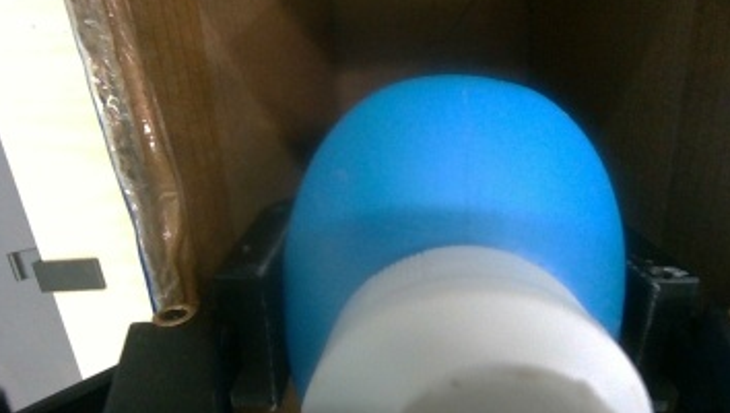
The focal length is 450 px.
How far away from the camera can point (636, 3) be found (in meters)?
0.105

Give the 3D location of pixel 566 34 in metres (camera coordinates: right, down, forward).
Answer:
(0.073, -0.063, 0.159)

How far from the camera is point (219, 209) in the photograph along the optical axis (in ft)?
0.257

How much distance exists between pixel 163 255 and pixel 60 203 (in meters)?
0.256

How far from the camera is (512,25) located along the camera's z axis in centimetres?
20.8

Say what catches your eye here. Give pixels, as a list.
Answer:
- white cap (456, 277)

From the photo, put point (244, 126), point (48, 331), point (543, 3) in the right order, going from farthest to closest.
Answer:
point (48, 331), point (543, 3), point (244, 126)

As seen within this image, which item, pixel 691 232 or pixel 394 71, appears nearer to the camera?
pixel 691 232

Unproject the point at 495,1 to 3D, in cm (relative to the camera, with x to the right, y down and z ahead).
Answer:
(6.1, -9.6, 20.7)

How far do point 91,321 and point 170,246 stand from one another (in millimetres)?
283

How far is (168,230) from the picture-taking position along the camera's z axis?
7.6 centimetres

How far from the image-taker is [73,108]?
26.1 cm

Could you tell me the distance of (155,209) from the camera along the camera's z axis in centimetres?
7.3

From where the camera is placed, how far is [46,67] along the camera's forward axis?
255 mm

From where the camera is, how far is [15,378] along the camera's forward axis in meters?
1.190

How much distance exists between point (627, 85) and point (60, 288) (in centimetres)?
33.6

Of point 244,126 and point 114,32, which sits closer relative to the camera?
point 114,32

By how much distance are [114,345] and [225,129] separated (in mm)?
279
